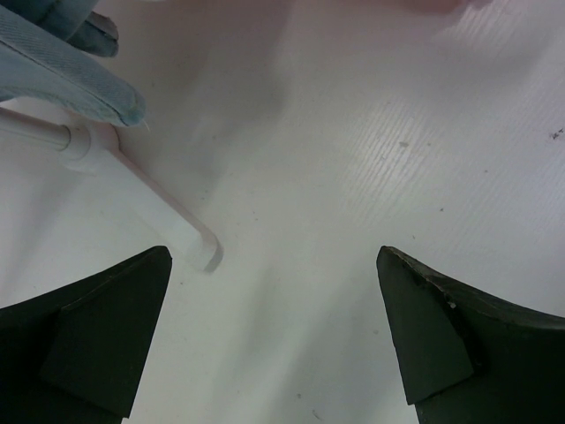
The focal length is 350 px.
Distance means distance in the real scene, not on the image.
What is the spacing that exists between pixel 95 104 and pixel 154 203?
0.17 m

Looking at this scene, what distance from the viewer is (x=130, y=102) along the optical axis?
0.18 m

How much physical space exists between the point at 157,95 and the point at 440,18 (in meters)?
0.27

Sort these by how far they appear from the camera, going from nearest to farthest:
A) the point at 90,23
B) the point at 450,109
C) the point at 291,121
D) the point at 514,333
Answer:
the point at 514,333
the point at 90,23
the point at 450,109
the point at 291,121

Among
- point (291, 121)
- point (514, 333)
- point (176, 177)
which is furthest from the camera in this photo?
point (176, 177)

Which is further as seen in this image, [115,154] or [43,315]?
[115,154]

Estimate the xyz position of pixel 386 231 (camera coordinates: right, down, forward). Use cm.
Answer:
(8.5, 1.6, 29.2)

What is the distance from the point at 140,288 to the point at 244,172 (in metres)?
0.21

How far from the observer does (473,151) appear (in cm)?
27.3

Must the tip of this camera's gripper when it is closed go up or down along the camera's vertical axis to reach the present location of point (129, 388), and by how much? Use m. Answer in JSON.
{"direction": "down", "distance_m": 0.042}

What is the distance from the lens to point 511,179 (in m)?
0.27

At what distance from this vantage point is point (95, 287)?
0.10 metres

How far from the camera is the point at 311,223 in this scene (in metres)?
0.31

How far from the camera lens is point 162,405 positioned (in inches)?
13.94

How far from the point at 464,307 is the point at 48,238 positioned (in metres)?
0.45

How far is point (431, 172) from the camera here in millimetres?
282

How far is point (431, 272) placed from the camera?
0.366ft

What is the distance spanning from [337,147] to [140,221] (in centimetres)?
21.4

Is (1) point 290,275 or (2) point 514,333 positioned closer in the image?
(2) point 514,333

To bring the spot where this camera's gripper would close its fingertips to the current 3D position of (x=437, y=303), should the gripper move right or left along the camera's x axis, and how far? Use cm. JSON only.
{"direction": "right", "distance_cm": 4.7}

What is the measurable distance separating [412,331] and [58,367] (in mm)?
98

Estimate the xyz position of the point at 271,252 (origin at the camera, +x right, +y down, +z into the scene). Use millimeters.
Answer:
(-12, 36, 321)

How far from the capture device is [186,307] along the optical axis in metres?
0.35

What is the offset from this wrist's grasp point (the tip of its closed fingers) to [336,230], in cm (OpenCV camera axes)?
(5.1, -0.1, 15.5)

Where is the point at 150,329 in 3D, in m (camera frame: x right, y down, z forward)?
(-0.051, 0.045, 0.133)

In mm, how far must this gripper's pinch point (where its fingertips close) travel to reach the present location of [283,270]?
172

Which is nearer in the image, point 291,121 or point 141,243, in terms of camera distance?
point 291,121
